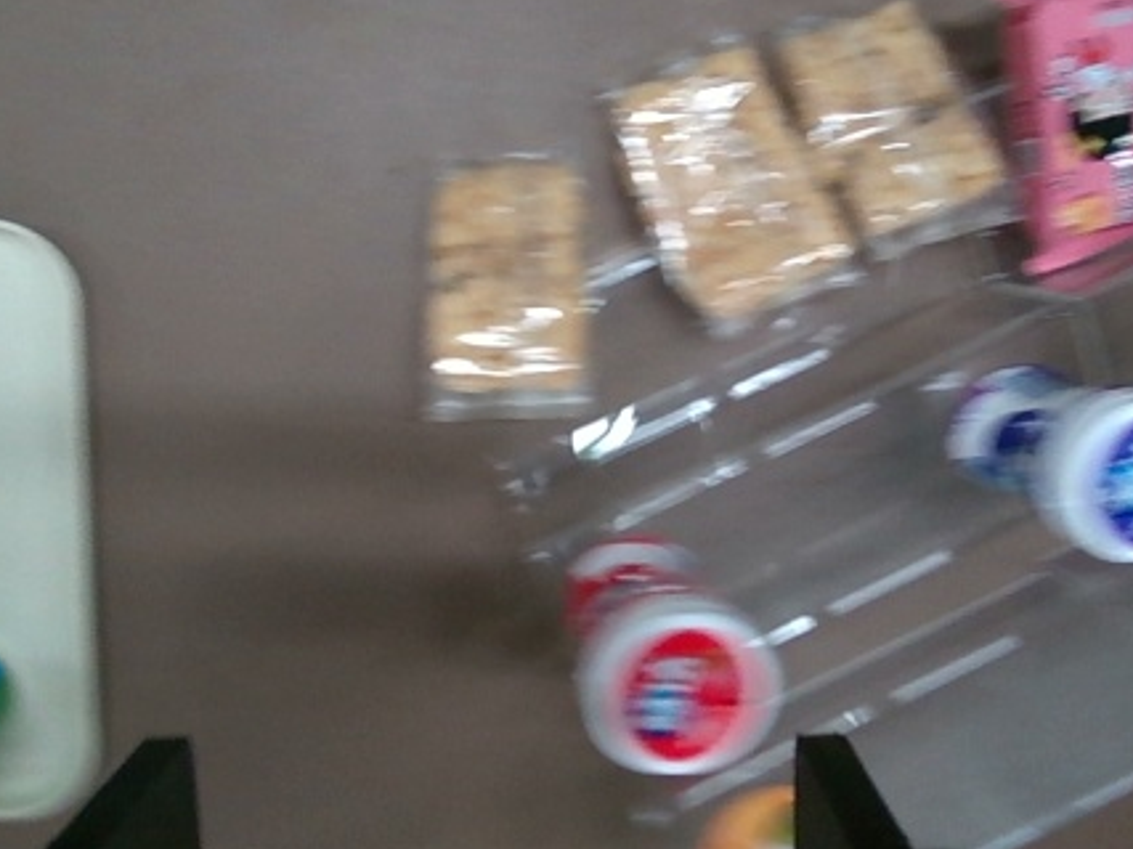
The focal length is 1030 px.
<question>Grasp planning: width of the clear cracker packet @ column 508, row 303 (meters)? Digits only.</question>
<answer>0.061</answer>
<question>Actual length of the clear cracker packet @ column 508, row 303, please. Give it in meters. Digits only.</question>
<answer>0.110</answer>
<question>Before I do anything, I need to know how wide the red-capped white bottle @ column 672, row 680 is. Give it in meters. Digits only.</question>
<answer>0.060</answer>
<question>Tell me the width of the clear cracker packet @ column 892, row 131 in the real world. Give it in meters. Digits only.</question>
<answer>0.068</answer>
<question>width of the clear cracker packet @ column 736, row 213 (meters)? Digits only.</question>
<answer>0.075</answer>
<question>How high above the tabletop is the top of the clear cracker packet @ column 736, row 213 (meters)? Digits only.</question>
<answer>0.053</answer>
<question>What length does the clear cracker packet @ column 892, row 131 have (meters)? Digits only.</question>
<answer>0.101</answer>
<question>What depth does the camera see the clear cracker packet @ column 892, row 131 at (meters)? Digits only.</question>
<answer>0.423</answer>
